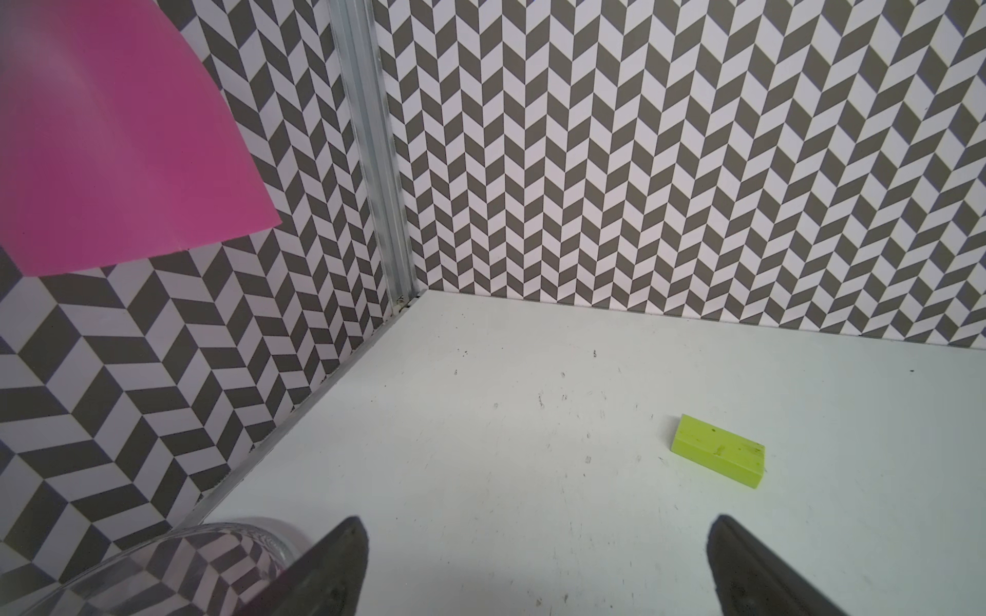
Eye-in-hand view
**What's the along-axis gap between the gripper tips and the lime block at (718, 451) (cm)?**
Around 13.0 centimeters forward.

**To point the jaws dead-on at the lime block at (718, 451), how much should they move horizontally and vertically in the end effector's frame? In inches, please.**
Go 5.7 inches right and 4.1 inches down.

